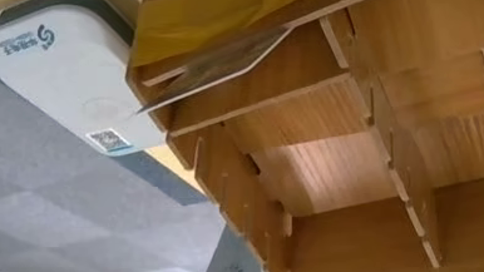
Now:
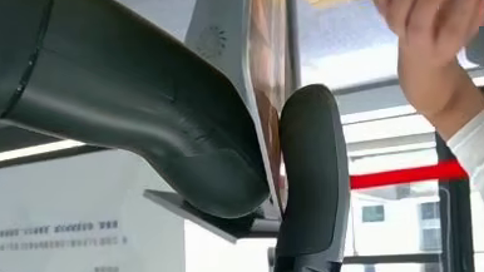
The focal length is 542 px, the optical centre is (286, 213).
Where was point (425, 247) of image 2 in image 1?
out of view
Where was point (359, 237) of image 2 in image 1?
out of view
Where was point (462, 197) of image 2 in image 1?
out of view
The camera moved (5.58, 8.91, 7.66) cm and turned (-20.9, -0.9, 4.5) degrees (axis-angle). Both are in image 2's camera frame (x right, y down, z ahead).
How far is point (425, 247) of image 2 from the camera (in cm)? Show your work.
Match in image 1: out of view, so can't triangulate
Depth by eye ~ 366.9 cm
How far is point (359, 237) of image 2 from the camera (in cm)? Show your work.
Match in image 1: out of view, so can't triangulate
Depth by eye ~ 394.3 cm
